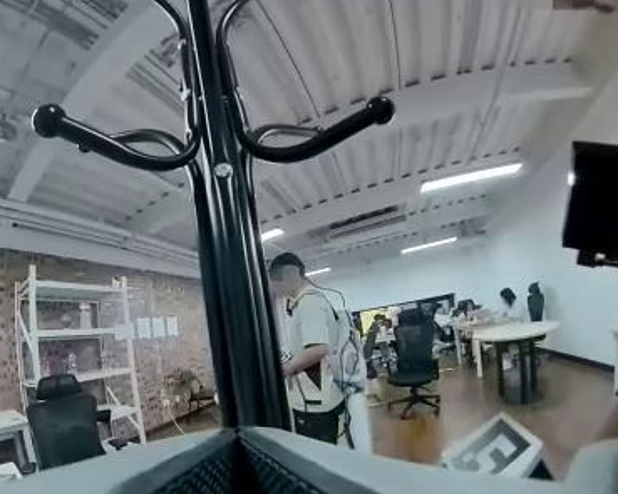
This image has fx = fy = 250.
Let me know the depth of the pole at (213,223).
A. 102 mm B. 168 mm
B
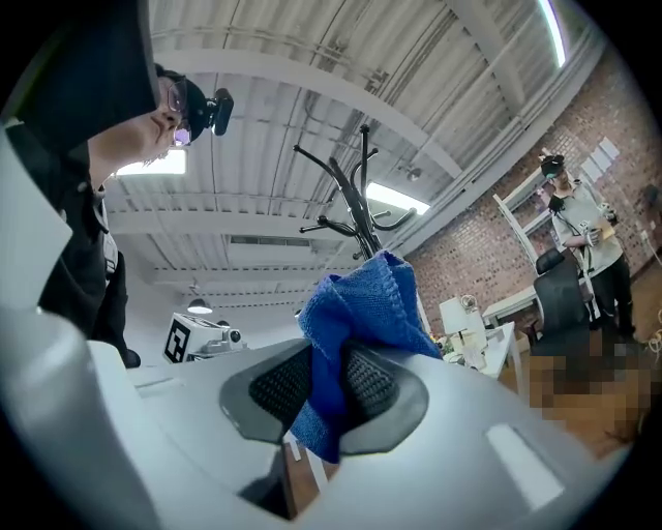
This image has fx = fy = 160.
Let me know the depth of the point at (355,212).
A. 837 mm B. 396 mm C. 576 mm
B
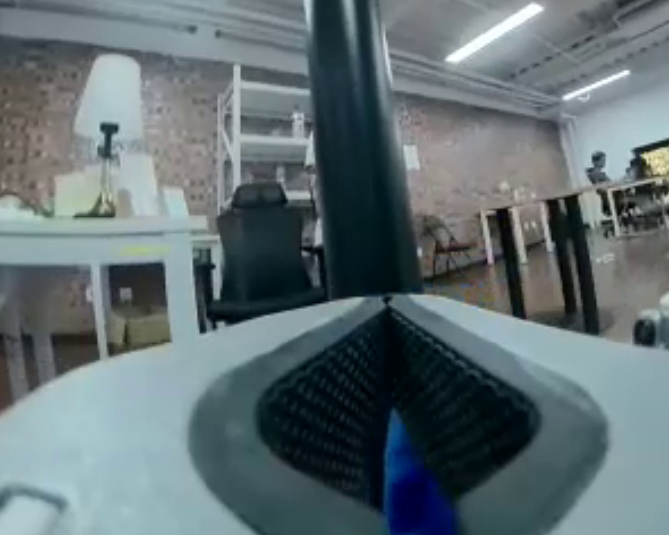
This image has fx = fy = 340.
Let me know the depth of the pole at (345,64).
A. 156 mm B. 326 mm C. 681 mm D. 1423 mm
A
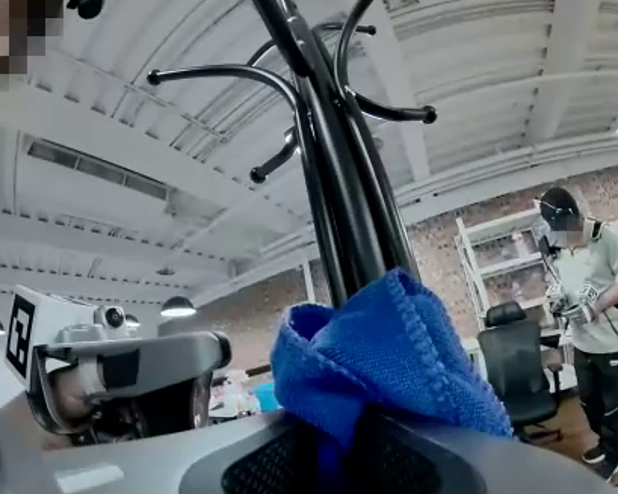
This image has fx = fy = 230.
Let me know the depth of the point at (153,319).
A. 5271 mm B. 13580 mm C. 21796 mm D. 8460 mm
A
